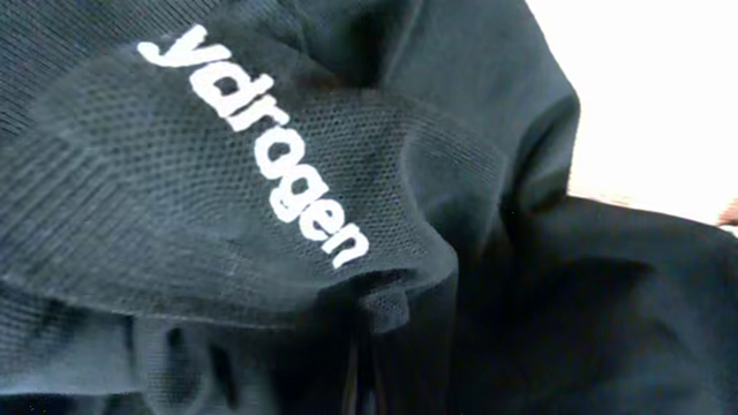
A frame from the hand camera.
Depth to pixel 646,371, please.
Depth: 12.8 cm.
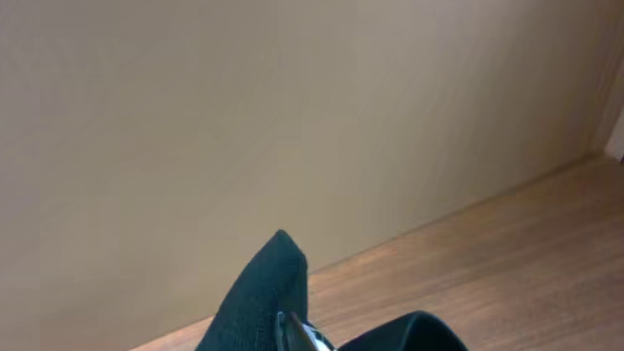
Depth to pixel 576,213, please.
Depth: 70.1 cm.
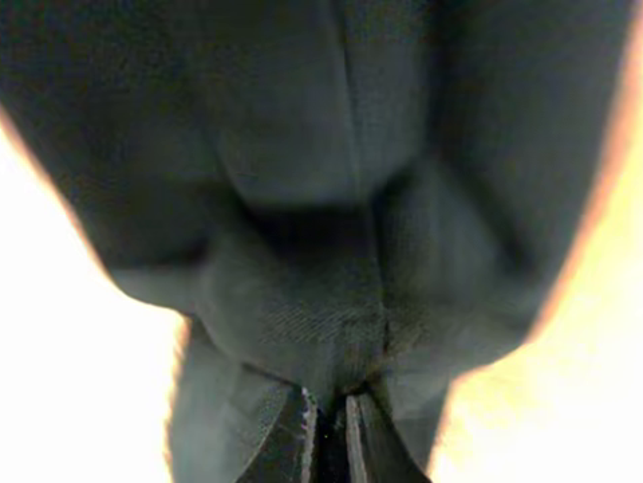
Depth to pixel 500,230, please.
Depth: 18.1 cm.
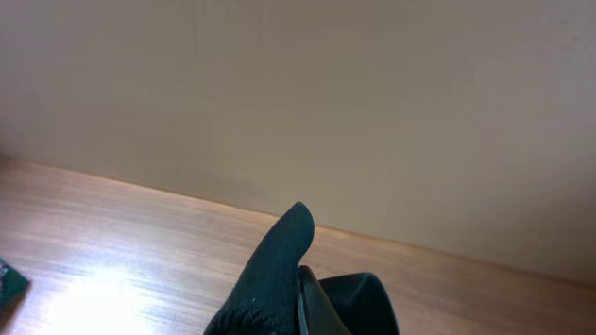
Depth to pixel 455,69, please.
Depth: 37.9 cm.
